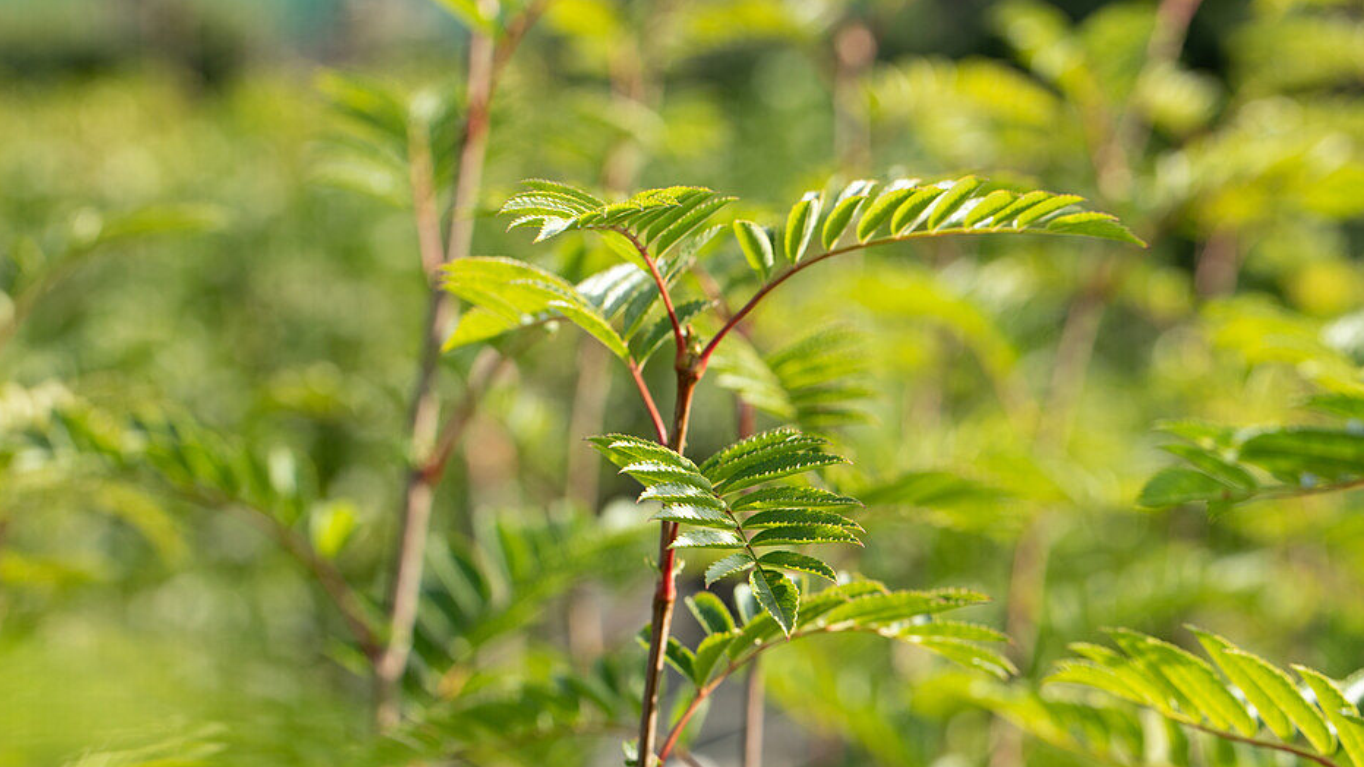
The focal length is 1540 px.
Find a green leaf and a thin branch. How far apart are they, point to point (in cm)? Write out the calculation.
Green leaf: pixel (526, 297), depth ≈ 34.5 cm
Thin branch: pixel (429, 354), depth ≈ 52.0 cm
Difference in the image plane ≈ 5.4 cm
Depth difference = 52.0 - 34.5 = 17.5 cm
Distance = √(difference in the image plane² + depth difference²) = √(5.4² + 17.5²) = 18.3 cm
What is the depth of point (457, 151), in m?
0.545
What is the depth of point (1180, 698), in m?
0.371
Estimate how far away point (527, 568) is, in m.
0.520
